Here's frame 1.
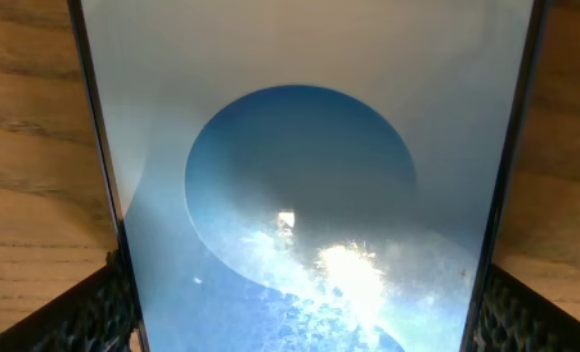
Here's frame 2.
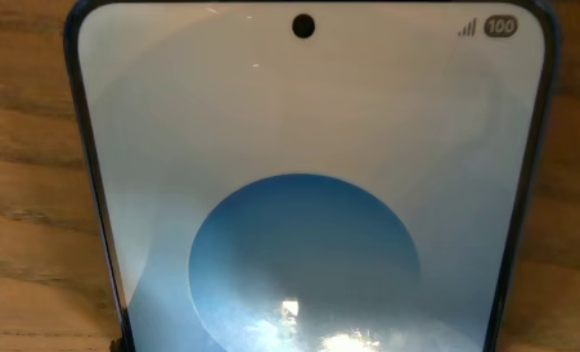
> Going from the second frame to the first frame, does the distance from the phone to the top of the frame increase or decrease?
decrease
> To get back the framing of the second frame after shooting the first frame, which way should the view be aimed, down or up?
up
